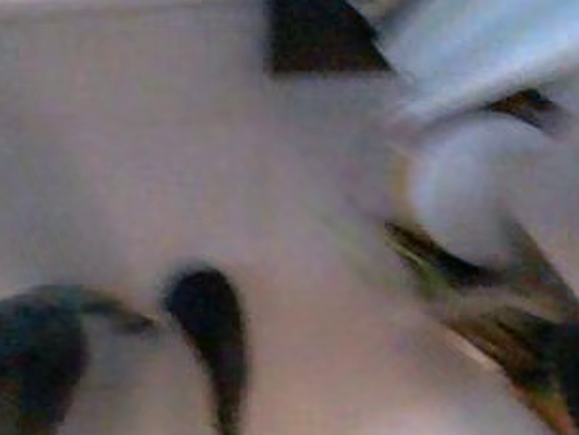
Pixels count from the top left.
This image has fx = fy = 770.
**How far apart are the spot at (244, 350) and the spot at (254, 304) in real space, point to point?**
3.5 centimetres

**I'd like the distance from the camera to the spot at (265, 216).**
57.4 centimetres

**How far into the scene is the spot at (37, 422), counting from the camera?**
8.2 centimetres

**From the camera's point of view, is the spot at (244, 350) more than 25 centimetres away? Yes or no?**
Yes

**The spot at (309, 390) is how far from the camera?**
58.4 centimetres

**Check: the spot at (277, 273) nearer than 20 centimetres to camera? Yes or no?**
No

